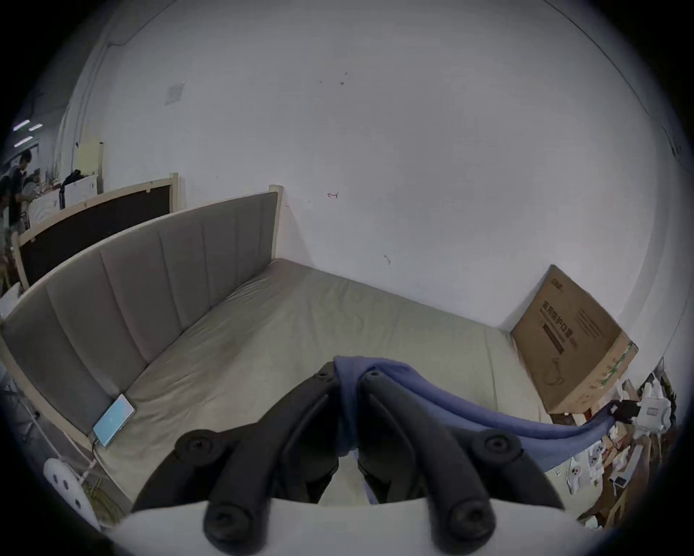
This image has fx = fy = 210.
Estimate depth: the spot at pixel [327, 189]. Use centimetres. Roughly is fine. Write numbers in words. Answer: eighty-nine centimetres
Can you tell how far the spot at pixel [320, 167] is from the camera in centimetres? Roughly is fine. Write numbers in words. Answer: eighty-five centimetres
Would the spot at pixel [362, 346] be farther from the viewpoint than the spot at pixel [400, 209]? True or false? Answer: false
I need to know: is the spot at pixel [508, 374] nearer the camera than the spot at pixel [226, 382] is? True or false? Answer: false
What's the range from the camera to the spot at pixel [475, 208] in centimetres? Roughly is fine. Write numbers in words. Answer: seventy-eight centimetres
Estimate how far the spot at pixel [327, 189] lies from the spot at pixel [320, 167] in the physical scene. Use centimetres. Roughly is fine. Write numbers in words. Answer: eleven centimetres
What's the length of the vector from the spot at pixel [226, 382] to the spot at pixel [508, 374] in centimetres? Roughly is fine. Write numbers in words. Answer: one hundred nine centimetres
